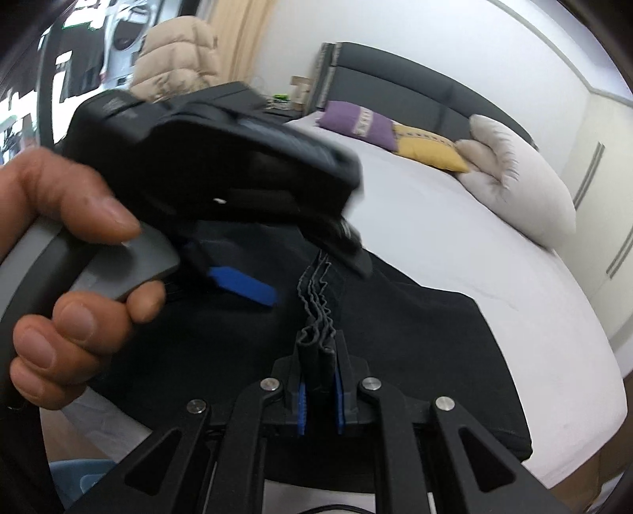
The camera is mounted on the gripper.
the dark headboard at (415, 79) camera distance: 132.6 centimetres
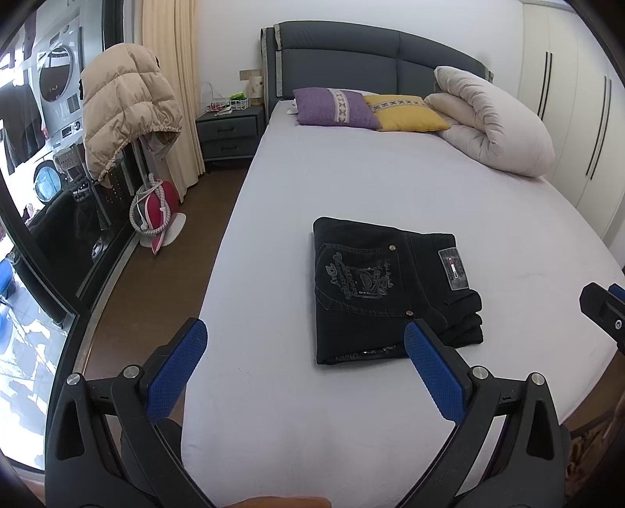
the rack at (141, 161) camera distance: 93.4 centimetres
